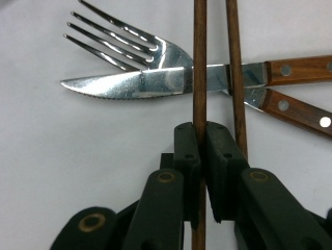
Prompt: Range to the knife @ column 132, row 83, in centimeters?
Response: Its depth is about 12.2 cm.

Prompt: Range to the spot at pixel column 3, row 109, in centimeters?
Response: Its depth is about 12.5 cm.

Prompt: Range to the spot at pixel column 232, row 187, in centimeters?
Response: Its depth is about 7.3 cm.

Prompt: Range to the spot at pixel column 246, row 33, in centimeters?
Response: Its depth is about 12.7 cm.

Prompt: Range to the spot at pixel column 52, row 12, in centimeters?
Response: Its depth is about 12.3 cm.

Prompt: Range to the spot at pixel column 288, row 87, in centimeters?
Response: Its depth is about 12.9 cm.

